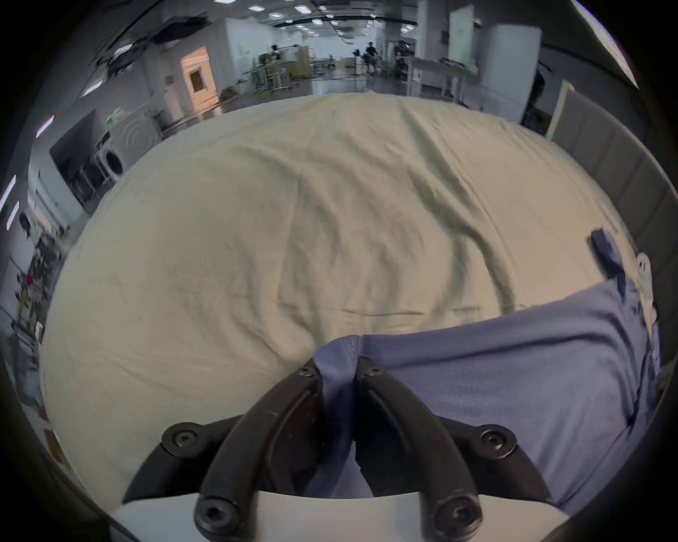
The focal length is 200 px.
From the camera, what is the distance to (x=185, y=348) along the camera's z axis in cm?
11.8

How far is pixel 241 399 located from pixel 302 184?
20.6 cm

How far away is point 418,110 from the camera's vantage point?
1.303 ft

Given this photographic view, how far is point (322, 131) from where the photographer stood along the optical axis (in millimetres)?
293

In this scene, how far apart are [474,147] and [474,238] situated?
0.265 m

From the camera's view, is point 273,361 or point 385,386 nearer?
point 385,386

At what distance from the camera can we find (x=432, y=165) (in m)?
0.222

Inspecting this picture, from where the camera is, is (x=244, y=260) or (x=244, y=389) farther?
(x=244, y=260)

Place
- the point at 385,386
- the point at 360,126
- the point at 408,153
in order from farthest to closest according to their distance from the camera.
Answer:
the point at 360,126 > the point at 408,153 > the point at 385,386

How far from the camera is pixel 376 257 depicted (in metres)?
0.151

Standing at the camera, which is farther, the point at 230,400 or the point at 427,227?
the point at 427,227

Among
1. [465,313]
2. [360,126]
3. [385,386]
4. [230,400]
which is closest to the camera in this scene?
[385,386]

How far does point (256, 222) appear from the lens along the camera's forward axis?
0.582 ft

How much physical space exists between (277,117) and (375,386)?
1.799ft

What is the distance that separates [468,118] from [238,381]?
758 mm

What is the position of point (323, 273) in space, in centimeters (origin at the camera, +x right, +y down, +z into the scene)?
(-1.1, 0.1, 14.4)

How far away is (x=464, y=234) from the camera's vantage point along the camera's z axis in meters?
0.159

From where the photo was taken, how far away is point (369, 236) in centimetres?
16.0

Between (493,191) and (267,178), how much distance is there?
11.29 inches

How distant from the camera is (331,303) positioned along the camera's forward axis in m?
0.133

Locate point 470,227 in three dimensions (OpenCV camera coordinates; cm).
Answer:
(12.6, -4.3, 16.3)

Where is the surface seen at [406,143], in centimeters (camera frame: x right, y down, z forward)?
(10.3, -19.7, 25.8)

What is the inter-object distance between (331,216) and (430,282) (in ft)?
0.331
